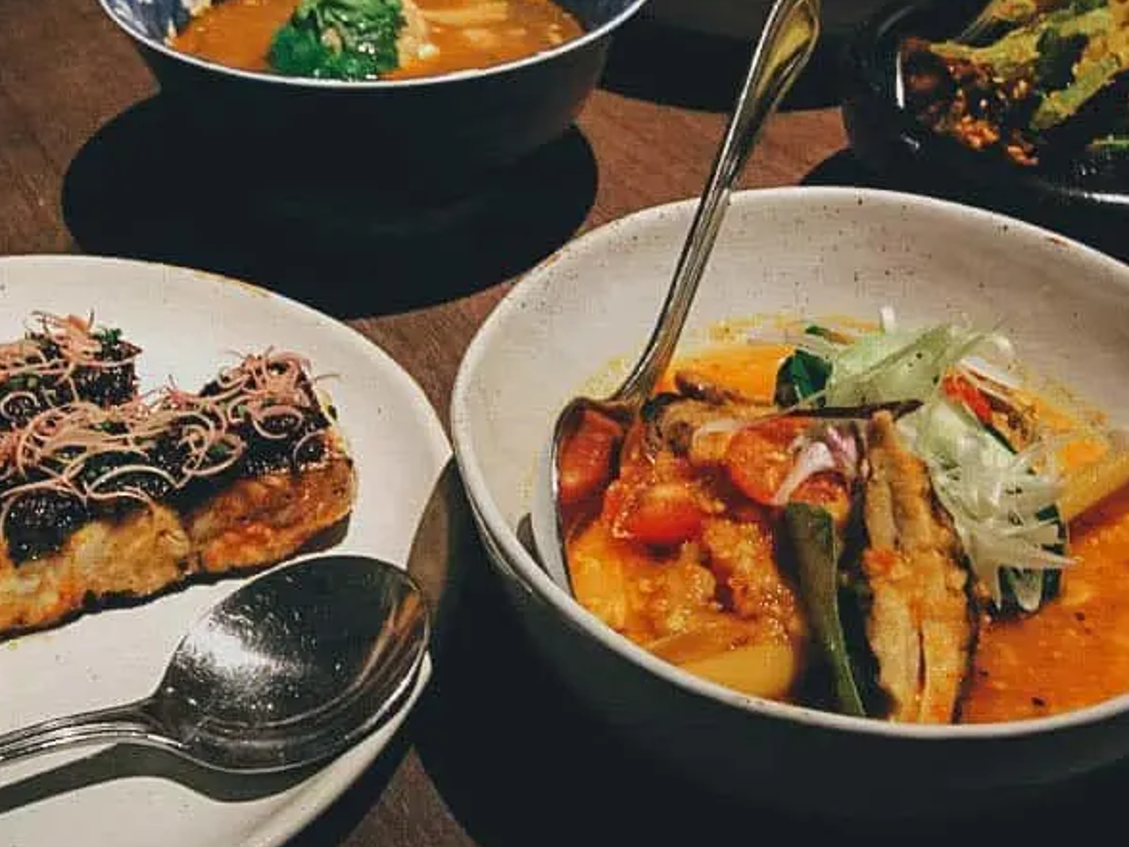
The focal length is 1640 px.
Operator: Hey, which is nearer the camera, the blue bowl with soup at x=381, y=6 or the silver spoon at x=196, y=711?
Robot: The silver spoon
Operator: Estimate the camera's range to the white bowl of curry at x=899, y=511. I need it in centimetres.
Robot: About 31.4 cm
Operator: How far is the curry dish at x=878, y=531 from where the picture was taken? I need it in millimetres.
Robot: About 310 mm
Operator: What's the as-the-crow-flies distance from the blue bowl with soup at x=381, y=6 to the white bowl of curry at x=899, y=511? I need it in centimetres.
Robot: About 22.7 cm
